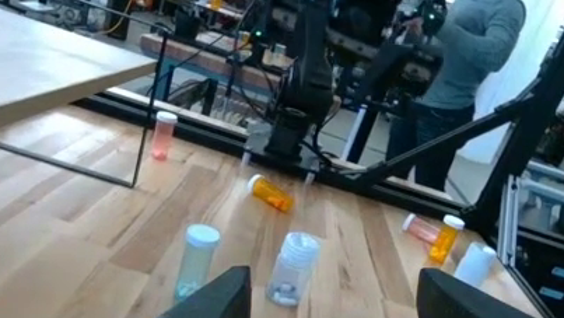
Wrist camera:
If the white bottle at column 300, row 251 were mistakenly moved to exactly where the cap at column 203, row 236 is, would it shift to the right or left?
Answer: left
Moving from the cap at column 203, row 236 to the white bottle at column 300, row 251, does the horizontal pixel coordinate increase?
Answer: yes
